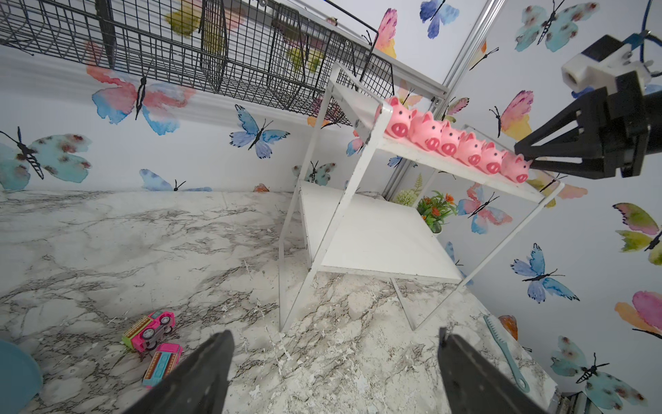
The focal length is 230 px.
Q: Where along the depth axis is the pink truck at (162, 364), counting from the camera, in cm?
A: The pink truck at (162, 364) sits 27.4 cm from the camera.
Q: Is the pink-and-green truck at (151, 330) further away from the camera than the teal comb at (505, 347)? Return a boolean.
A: false
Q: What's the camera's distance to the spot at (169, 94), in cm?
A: Seen from the camera, the spot at (169, 94) lies at a depth of 41.6 cm.
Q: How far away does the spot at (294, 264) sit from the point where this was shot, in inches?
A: From where the picture was taken, the spot at (294, 264) is about 19.9 in away.
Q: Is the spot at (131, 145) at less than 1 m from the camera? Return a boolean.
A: true
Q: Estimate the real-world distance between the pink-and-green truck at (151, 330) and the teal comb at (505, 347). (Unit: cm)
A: Measured in 3D, the distance from the pink-and-green truck at (151, 330) to the teal comb at (505, 347) is 72.9 cm.
